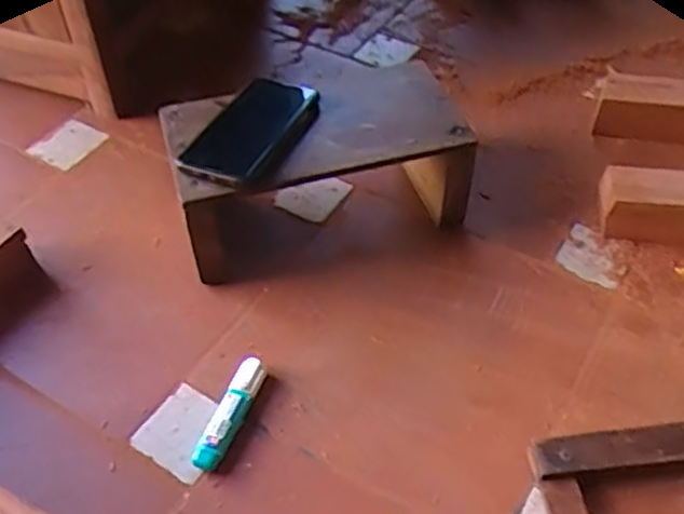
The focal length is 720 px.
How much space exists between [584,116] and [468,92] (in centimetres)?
14.9

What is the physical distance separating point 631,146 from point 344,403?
0.499 meters

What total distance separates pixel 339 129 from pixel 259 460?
0.330 m

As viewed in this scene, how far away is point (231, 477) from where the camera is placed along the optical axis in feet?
1.911

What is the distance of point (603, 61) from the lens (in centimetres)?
98.5

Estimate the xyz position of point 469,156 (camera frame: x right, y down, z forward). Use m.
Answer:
(0.126, -0.100, 0.715)

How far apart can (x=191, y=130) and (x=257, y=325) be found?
202 millimetres

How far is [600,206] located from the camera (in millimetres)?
758

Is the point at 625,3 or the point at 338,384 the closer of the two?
the point at 338,384

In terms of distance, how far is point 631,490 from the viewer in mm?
562

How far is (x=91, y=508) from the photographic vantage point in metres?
0.561

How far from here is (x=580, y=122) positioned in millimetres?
902

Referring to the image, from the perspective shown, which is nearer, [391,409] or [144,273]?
[391,409]

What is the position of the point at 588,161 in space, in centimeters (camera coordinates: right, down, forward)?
(29.0, -11.2, 85.0)

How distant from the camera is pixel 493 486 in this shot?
575 mm

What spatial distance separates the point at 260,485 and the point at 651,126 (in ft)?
2.018

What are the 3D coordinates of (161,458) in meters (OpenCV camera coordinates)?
(-0.147, 0.164, 0.588)

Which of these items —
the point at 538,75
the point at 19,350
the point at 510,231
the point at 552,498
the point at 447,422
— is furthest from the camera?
the point at 538,75

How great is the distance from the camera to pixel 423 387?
0.637m

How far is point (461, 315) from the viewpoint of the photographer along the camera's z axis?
0.687 meters

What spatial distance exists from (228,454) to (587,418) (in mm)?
307

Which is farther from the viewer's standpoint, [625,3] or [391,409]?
[625,3]

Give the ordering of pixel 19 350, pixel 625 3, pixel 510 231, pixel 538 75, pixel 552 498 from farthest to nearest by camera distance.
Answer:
1. pixel 625 3
2. pixel 538 75
3. pixel 510 231
4. pixel 19 350
5. pixel 552 498
